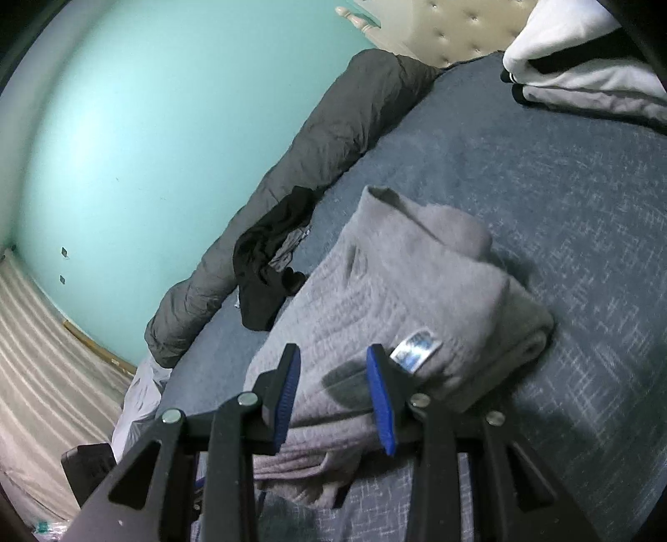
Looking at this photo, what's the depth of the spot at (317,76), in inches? Approximately 33.4 inches.
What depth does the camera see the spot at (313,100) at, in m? It's about 0.906 metres away.
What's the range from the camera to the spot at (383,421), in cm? Roughly 7.5 centimetres.
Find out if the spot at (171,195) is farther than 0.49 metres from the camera Yes.
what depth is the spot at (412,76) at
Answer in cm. Somewhere near 60.5 centimetres.
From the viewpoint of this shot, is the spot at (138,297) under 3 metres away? Yes.
